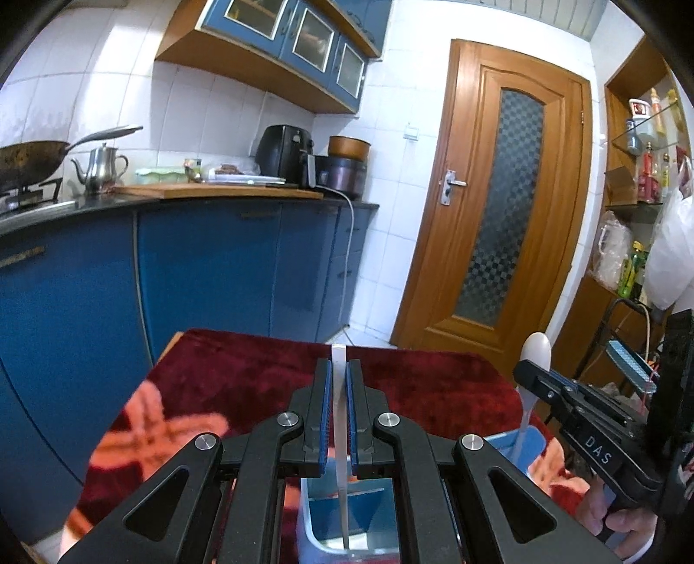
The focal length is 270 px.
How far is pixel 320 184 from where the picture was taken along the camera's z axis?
125.0cm

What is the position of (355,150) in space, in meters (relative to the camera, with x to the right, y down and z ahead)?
(0.073, -0.739, 1.207)

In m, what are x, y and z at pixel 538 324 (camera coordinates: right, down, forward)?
(1.071, 0.147, 1.158)

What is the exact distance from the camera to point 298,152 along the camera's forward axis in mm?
990

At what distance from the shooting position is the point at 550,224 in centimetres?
100.7

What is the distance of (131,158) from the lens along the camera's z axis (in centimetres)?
63.8

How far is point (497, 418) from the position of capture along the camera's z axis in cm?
30.8

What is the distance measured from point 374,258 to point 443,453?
149.9cm

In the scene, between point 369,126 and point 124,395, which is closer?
point 124,395

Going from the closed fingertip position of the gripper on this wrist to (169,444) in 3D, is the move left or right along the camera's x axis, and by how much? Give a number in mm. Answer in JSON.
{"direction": "left", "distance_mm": 168}

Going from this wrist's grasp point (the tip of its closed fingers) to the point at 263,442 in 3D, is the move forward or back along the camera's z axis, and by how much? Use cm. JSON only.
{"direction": "back", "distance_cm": 6.6}

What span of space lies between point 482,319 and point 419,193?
2.488ft

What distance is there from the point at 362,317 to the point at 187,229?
1.28 m

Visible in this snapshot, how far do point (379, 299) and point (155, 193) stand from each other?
1346mm

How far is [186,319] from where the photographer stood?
23.50 inches

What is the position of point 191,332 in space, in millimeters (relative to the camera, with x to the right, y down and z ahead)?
(-232, 56, 369)

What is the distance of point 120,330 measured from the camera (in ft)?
1.40

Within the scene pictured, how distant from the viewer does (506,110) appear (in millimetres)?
905

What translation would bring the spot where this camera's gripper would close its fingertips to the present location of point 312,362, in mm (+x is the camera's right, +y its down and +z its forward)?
(-41, 59, 245)

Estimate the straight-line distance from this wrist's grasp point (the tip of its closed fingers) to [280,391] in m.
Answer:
0.21

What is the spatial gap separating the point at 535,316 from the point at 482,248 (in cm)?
48.4

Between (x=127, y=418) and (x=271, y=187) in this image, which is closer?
(x=127, y=418)

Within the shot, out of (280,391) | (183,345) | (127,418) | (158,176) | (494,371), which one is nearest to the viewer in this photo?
(127,418)

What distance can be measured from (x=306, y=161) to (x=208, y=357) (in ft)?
3.04

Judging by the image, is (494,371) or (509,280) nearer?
(494,371)

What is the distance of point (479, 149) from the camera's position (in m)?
1.03

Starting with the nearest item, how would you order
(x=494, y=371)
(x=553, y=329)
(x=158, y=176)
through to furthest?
(x=494, y=371) → (x=158, y=176) → (x=553, y=329)
